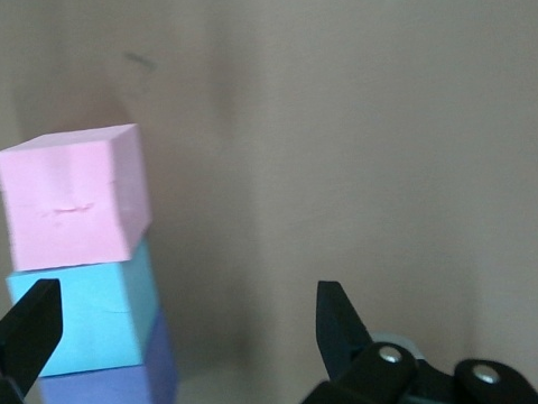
Question: Should a hand pushing the pink block located at <74, 192> toward the gripper rest on its left side, camera's view?
Answer: Yes

Question: Which half of the picture would contain the pink block located at <74, 192>, left or right, after a flip that keeps the left and right edges where they are?
Answer: Left

